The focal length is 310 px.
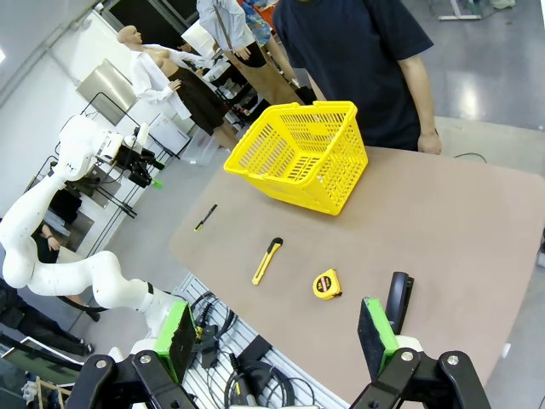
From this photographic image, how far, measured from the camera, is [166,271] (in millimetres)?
2800

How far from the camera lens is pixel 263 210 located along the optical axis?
981 mm

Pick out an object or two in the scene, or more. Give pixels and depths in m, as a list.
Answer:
- round yellow tape measure [325, 284]: 0.668 m
- yellow basket [298, 153]: 1.003 m
- yellow-and-black utility knife [266, 262]: 0.832 m
- black stapler [398, 296]: 0.523 m
- person [366, 51]: 0.740 m

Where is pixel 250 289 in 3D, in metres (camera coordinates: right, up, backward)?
(-0.060, -0.215, -0.823)

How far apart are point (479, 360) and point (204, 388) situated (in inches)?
32.27

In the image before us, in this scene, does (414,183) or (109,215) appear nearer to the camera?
(414,183)

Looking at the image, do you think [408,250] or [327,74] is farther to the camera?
[327,74]

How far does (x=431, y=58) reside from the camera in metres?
2.33

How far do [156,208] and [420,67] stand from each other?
3.59 meters

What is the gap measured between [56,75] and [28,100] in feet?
1.76

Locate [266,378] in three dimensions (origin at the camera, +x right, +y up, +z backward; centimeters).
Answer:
(-1.6, -46.8, -77.1)

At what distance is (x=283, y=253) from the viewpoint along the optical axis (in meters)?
0.82

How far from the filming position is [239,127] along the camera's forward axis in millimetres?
3461

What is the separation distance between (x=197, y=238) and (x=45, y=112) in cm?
387.7

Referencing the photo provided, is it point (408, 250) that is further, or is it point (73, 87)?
point (73, 87)

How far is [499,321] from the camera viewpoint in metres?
0.42

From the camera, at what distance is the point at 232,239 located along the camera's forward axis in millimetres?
990

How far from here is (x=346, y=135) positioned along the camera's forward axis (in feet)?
2.28
